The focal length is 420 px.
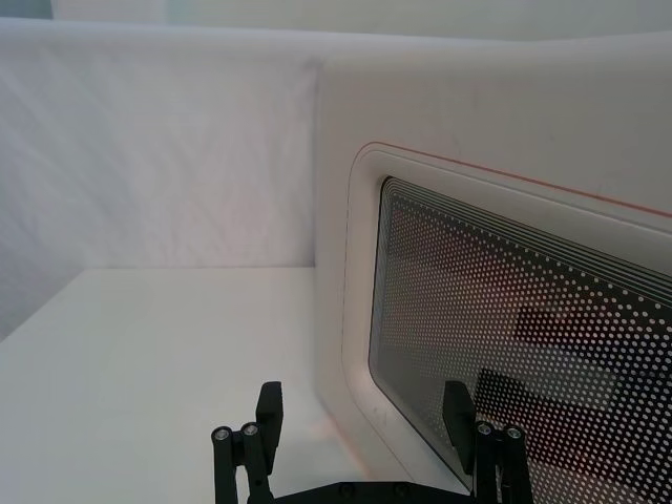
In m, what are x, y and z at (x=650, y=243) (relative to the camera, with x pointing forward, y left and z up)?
(0.111, -0.084, 0.002)

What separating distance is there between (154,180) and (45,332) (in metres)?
0.206

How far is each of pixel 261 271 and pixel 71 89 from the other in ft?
0.986

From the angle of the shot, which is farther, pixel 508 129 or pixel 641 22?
pixel 641 22

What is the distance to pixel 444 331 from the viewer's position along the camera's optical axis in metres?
0.193

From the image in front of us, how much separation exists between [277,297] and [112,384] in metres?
0.199

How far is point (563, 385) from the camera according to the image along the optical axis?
155 millimetres

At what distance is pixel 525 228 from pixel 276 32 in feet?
1.385

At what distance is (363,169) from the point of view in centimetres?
22.1

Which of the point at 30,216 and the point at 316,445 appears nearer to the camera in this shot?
the point at 316,445

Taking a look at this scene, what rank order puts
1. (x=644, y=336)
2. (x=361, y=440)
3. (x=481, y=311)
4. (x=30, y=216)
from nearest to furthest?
(x=644, y=336), (x=481, y=311), (x=361, y=440), (x=30, y=216)

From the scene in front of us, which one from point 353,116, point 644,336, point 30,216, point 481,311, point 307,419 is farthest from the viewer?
point 30,216

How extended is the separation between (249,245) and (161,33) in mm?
265

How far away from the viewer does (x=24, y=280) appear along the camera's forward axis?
53.7 centimetres

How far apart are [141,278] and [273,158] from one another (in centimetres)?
22.5

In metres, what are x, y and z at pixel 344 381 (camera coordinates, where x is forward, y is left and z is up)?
(0.277, -0.003, -0.086)

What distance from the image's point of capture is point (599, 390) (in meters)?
0.132

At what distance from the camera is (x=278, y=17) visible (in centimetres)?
55.6

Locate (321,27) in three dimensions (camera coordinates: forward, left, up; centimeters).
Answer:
(56.7, 2.5, 30.7)

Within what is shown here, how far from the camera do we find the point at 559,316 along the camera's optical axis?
154 mm

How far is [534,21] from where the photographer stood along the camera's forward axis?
0.607 meters

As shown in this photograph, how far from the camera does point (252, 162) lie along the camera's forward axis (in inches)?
20.33

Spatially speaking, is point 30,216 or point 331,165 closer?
point 331,165
